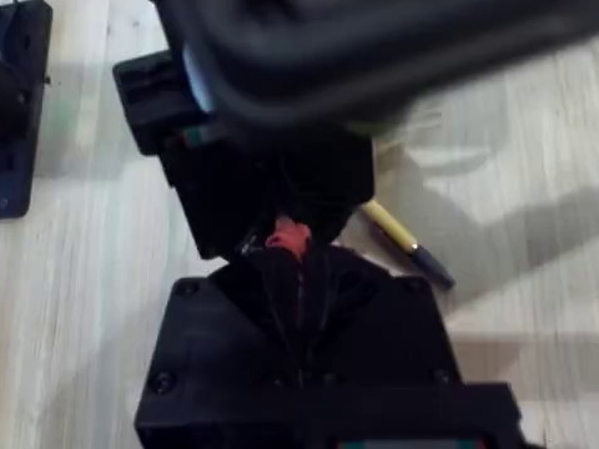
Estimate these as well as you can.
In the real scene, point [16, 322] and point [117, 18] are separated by 27 centimetres, point to point.
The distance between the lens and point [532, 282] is 28 centimetres.
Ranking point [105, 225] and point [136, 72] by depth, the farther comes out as point [105, 225].
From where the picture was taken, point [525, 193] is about 29 centimetres away.
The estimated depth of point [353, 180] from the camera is 21 centimetres.
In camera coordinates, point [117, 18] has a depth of 40 centimetres.
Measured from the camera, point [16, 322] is 36 centimetres away.
